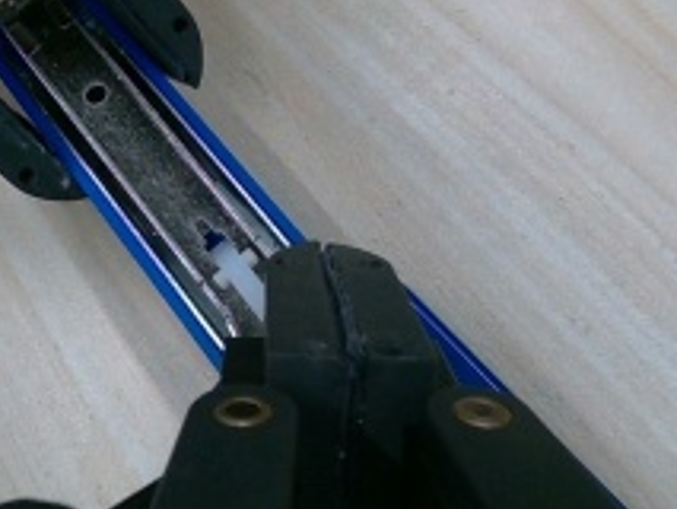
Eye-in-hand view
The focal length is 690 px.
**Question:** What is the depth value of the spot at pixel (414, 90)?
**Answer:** 16.2 cm

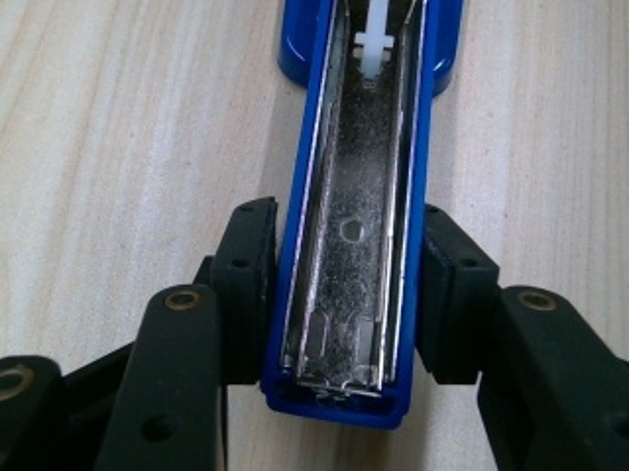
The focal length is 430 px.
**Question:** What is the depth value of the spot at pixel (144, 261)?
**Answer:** 11.2 cm

